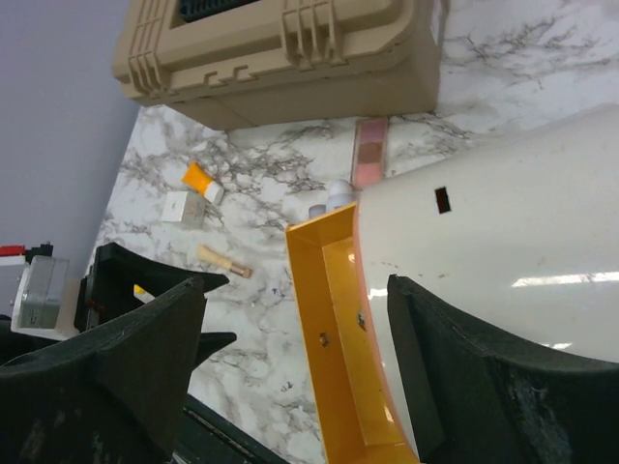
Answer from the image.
The camera is separated from the surface at [585, 276] by eighteen centimetres.
Of the surface at [168, 226] and the surface at [421, 144], the more remote from the camera is the surface at [168, 226].
The distance separating the surface at [168, 226] and the surface at [476, 413] is roughly seventy-three centimetres.
Of the surface at [394, 123] and the surface at [508, 353], nearest the camera position is the surface at [508, 353].
In this image, the depth of the surface at [476, 413] is roughly seven centimetres.
The z-distance from the camera to the surface at [529, 38] is forty-six centimetres.
